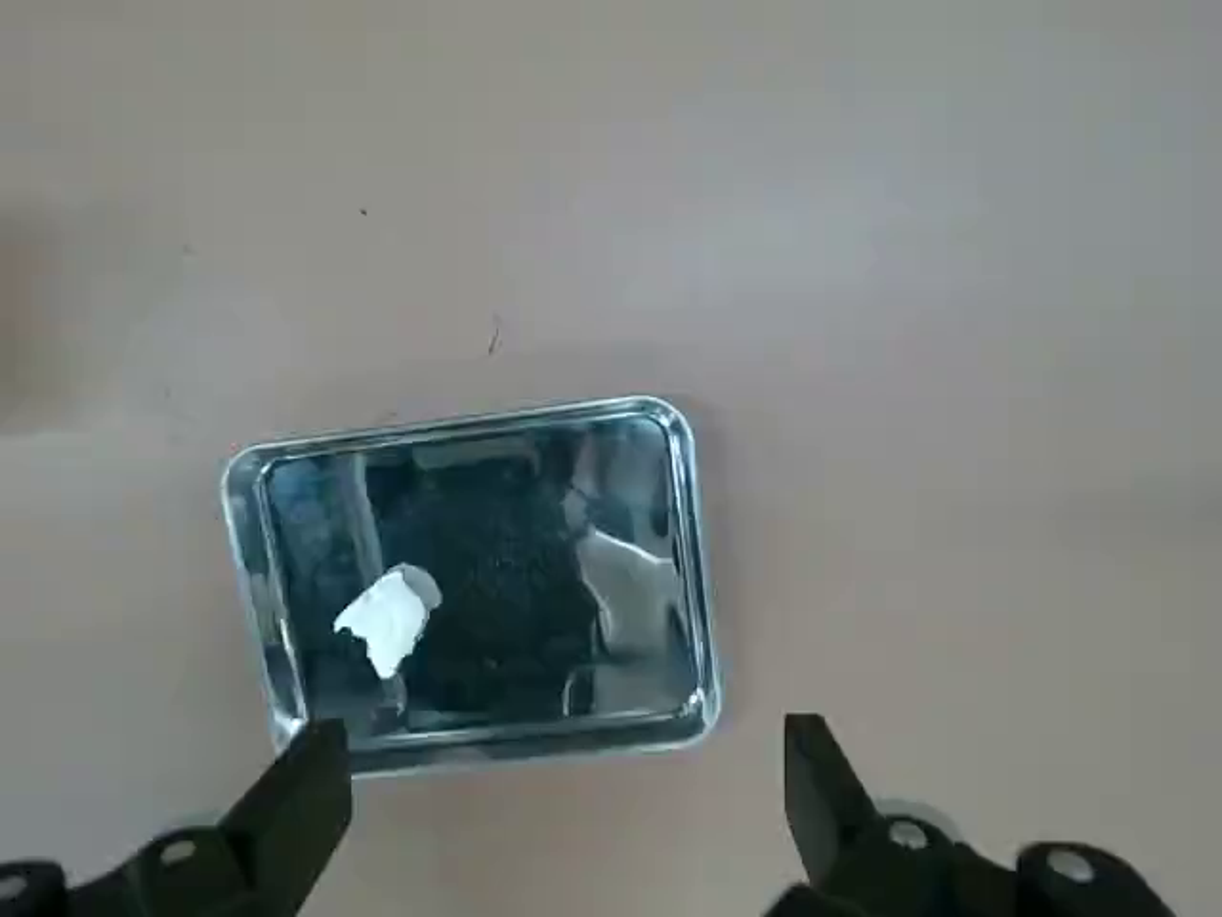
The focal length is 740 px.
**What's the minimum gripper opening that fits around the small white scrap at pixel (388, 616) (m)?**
0.040 meters

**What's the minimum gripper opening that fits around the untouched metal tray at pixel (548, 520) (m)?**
0.267 meters

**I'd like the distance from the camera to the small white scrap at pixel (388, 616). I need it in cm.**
42.8 centimeters

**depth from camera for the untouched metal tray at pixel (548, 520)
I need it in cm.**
41.5 centimeters

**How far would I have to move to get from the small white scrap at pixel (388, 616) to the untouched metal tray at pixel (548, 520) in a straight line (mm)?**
111 millimeters

